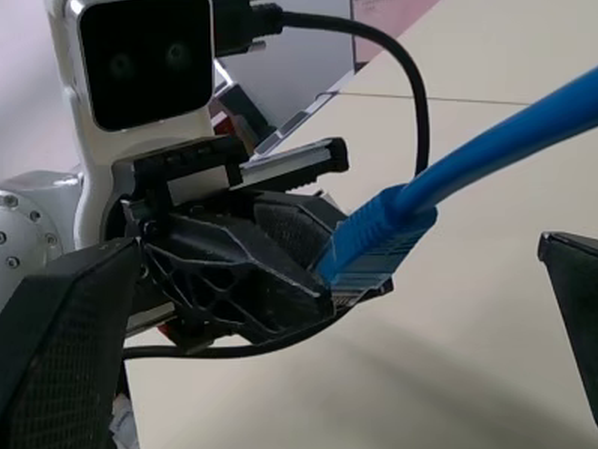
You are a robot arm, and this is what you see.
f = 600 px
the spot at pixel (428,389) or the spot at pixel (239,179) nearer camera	spot at pixel (239,179)
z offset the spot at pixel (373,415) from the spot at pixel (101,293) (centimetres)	23
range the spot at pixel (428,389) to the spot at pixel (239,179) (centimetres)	16
